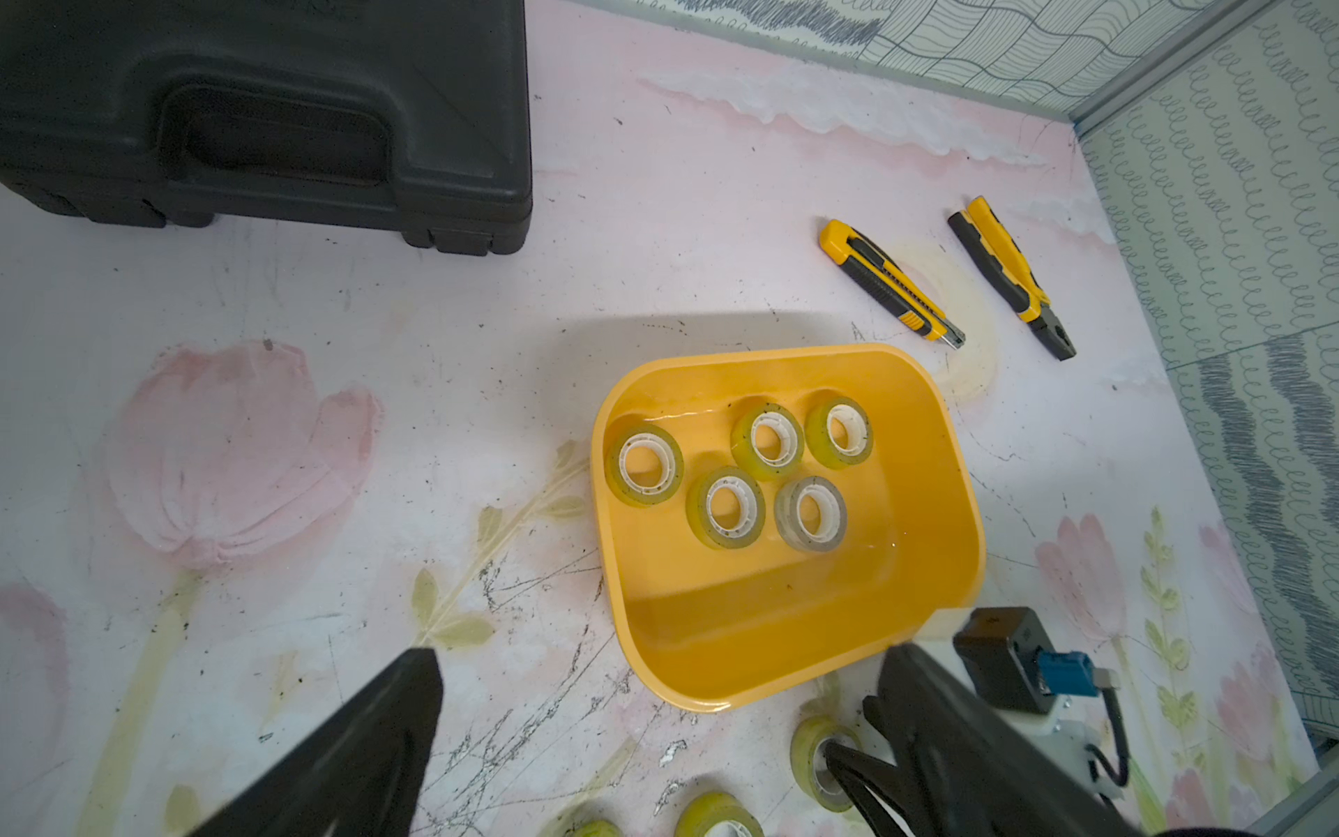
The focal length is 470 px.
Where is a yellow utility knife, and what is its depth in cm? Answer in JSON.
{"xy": [853, 251], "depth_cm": 39.0}
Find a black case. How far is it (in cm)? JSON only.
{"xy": [323, 111], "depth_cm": 23.7}
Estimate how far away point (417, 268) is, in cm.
28.6
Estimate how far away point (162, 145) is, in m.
0.209
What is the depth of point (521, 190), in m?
0.256
